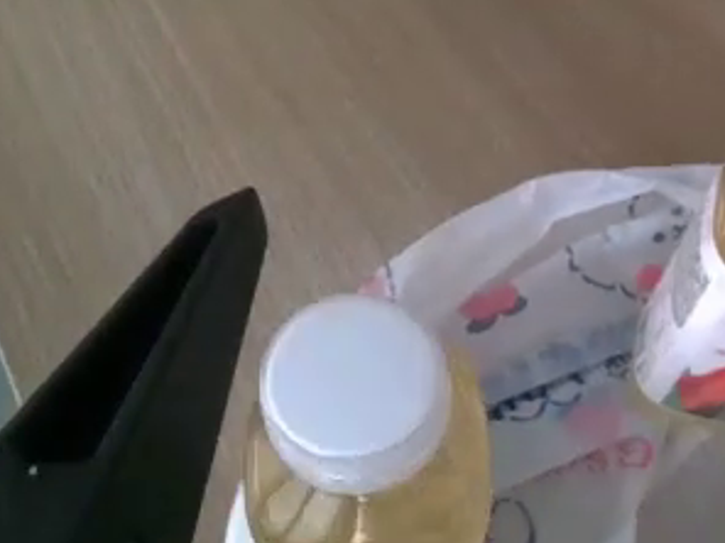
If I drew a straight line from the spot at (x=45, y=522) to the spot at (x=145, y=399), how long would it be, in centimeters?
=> approximately 1.6cm
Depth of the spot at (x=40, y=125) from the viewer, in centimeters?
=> approximately 41.9cm
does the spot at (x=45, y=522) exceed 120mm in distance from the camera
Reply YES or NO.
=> NO
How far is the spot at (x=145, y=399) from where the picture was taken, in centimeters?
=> approximately 8.9cm
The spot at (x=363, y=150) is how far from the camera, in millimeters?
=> approximately 408mm
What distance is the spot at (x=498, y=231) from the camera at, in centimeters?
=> approximately 34.5cm
